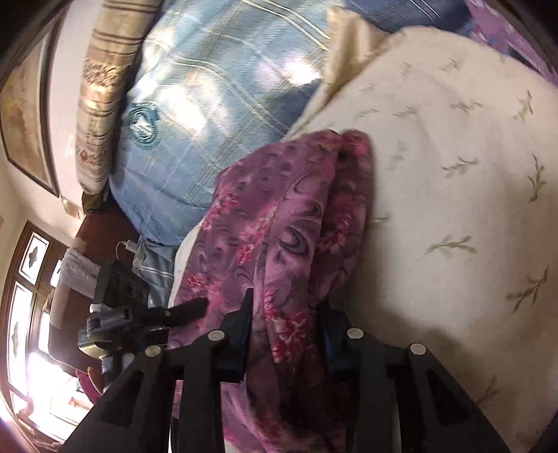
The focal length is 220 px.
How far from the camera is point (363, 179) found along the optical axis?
5.12 inches

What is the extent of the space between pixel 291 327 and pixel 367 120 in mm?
179

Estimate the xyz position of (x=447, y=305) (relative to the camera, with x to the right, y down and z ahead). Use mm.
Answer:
(72, 29, 69)

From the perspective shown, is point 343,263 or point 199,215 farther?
point 199,215

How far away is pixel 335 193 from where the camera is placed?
0.12 meters

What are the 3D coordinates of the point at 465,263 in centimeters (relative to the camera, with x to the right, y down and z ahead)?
(8.1, 1.1, 6.9)

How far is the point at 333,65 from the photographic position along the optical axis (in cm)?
18.2

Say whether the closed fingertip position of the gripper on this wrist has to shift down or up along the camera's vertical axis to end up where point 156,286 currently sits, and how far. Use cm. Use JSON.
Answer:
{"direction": "down", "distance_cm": 12.4}

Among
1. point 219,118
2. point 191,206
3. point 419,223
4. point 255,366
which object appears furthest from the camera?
point 191,206

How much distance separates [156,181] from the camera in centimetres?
49.6

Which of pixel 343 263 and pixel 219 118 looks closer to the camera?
pixel 343 263

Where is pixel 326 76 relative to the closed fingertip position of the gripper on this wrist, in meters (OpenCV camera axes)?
(0.052, -0.232, 0.070)

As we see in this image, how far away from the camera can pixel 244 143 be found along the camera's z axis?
13.57 inches

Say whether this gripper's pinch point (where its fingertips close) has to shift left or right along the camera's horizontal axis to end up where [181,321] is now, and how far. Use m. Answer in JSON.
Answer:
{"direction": "left", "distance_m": 0.091}

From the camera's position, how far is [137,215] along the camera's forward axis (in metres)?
0.64

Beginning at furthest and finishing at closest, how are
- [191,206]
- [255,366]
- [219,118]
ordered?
[191,206], [219,118], [255,366]

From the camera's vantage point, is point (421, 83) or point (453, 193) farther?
point (421, 83)

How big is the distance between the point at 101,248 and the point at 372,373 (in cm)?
100.7

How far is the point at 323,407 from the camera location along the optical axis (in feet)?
0.23

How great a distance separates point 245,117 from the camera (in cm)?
31.0

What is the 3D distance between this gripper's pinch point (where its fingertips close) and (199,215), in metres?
0.45

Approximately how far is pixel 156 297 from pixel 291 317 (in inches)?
27.22

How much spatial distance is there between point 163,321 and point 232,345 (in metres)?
0.13

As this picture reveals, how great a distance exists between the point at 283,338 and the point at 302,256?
0.04 metres

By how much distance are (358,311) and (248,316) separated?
59 mm

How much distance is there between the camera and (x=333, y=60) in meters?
0.18

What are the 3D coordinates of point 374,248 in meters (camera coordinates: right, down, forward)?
(0.053, 0.005, 0.115)
